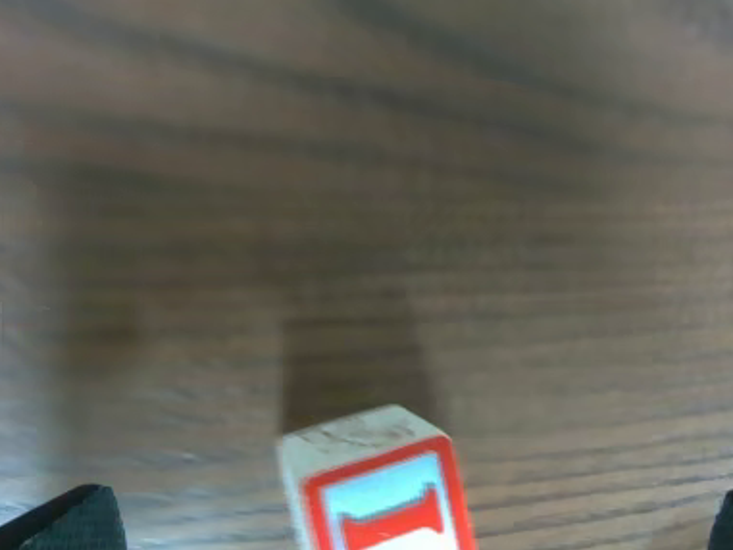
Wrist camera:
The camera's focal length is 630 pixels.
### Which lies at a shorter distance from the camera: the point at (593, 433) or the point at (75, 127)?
the point at (75, 127)

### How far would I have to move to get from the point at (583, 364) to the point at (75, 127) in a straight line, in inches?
5.1 inches

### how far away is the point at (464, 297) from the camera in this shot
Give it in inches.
5.9 inches

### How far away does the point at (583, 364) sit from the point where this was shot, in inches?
6.3 inches

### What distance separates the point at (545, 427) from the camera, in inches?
6.1 inches

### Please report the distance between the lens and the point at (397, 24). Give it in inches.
5.9 inches

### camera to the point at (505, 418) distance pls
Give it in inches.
6.0 inches

